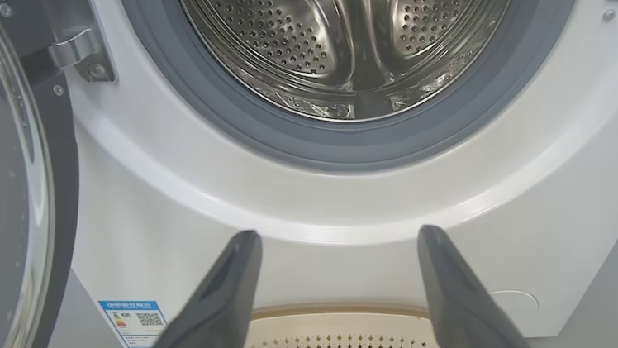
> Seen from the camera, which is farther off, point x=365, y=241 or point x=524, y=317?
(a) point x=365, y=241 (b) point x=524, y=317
b
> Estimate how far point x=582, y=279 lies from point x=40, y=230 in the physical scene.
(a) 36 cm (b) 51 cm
b
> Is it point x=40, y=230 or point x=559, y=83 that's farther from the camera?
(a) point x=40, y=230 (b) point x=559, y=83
b
